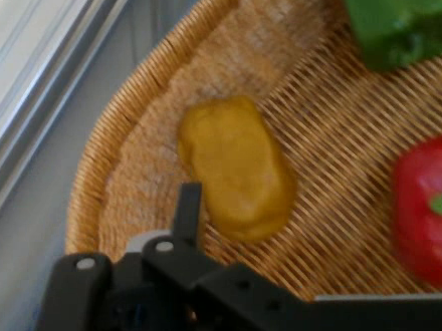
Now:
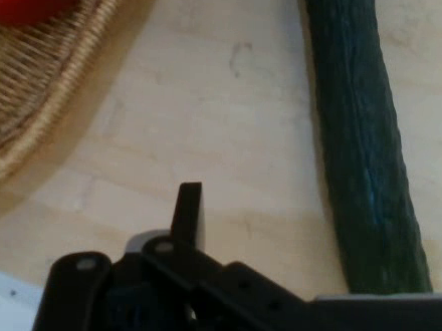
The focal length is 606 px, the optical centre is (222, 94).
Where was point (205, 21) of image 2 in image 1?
out of view
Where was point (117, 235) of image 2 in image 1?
out of view
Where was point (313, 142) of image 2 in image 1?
out of view
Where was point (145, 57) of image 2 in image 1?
out of view
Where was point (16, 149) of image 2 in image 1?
out of view
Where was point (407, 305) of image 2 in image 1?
on the gripper
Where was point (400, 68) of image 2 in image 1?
out of view
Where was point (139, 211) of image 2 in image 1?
out of view
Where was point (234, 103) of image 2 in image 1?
out of view
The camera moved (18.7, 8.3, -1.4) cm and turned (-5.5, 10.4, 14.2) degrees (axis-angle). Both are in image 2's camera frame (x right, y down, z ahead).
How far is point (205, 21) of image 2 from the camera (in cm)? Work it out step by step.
Match in image 1: out of view, so can't triangulate
Depth: about 36.9 cm
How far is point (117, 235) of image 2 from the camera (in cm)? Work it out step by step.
Match in image 1: out of view, so can't triangulate
Depth: about 35.4 cm
